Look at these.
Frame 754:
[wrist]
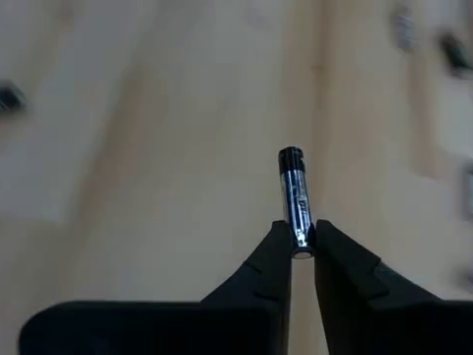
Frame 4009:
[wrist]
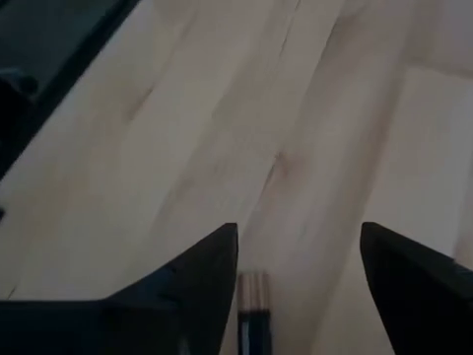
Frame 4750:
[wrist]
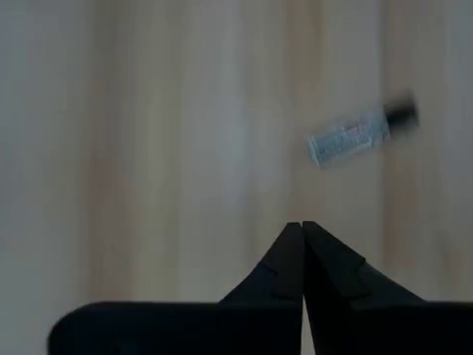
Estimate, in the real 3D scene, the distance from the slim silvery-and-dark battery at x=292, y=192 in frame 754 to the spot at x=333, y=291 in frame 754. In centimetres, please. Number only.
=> 3.9
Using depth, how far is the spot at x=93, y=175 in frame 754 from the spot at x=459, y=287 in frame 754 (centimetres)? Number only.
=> 22.9
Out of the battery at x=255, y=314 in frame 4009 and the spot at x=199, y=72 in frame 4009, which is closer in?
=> battery at x=255, y=314 in frame 4009
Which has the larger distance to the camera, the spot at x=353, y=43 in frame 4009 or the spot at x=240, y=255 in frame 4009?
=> spot at x=353, y=43 in frame 4009
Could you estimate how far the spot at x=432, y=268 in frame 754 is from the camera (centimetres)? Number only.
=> 19.0
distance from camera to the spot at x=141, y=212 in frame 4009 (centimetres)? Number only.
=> 16.9
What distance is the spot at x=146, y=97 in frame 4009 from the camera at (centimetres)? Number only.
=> 20.4
